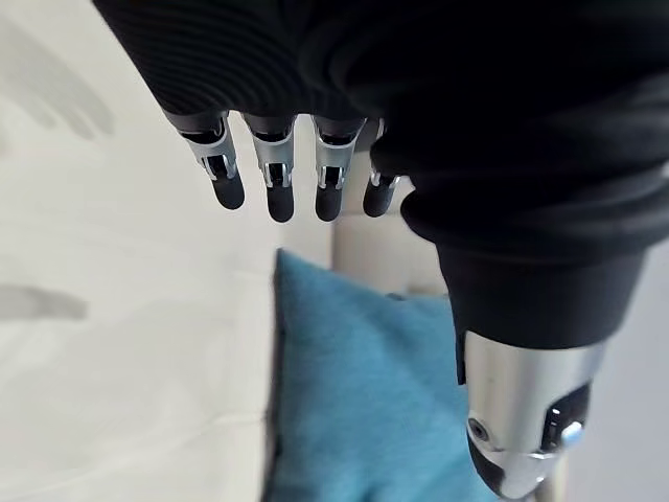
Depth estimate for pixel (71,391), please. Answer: The camera depth at pixel (71,391) is 7.6 inches.
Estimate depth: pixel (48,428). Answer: The range from the camera to pixel (48,428) is 7.2 inches.
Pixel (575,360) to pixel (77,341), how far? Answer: Going straight from pixel (575,360) to pixel (77,341) covers 9.9 inches.
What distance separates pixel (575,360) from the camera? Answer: Measured from the camera, pixel (575,360) is 3.1 inches away.
